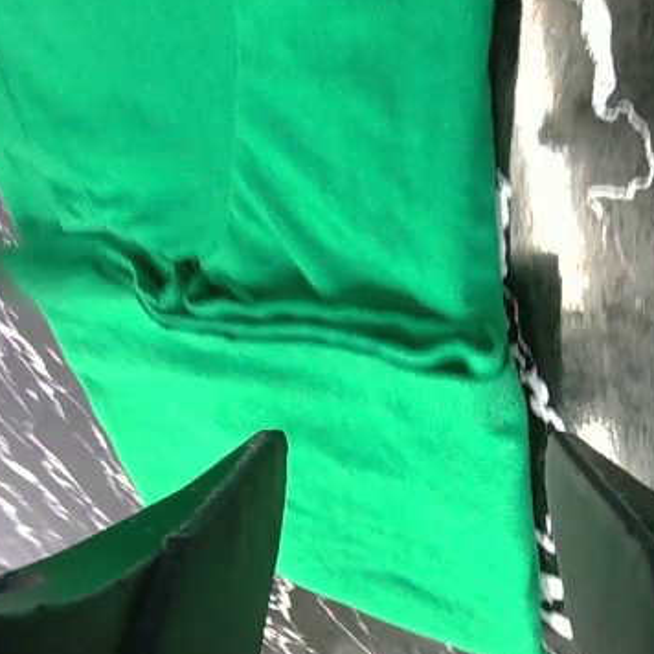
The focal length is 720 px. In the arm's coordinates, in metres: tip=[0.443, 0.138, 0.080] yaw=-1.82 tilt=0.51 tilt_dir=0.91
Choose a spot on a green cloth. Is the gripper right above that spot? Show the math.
Green cloth: pixel (221, 103)
Where the gripper would land: (533, 277)
Offset right in the image ≈ -0.087 m
Offset up in the image ≈ 0.040 m
Image right, in the arm's axes = (cos(yaw), sin(yaw)) = (cos(-1.82), sin(-1.82)) = (-0.247, -0.969)
Image up, in the arm's axes = (-sin(yaw), cos(yaw)) = (0.969, -0.247)
Move = offset right * image right + offset up * image up = -0.087 * (-0.247, -0.969) + 0.040 * (0.969, -0.247) = (0.060, 0.074) m
Target = tip + move = (0.443, 0.138) + (0.060, 0.074) = (0.503, 0.212) m
Length of the move = sqrt(0.060^2 + 0.074^2) = 0.095 m
Lined up (within 0.02 m)? 0.095 >= 0.02, so no
